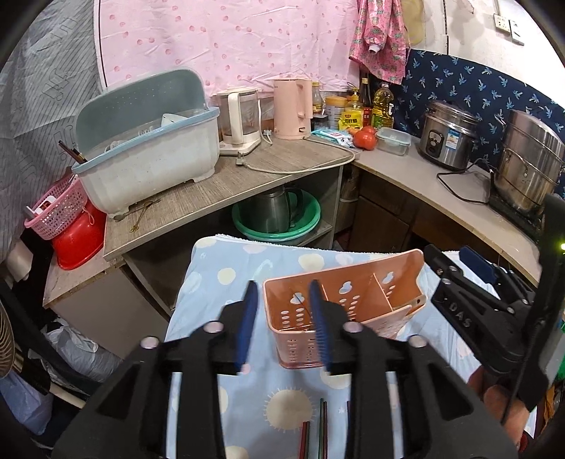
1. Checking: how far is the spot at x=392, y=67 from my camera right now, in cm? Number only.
78.6
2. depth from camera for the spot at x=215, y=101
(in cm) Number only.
62.4
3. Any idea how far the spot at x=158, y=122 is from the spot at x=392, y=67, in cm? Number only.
111.3
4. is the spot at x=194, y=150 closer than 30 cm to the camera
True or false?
false
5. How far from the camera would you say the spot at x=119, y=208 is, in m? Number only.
0.435
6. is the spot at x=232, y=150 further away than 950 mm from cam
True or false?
false
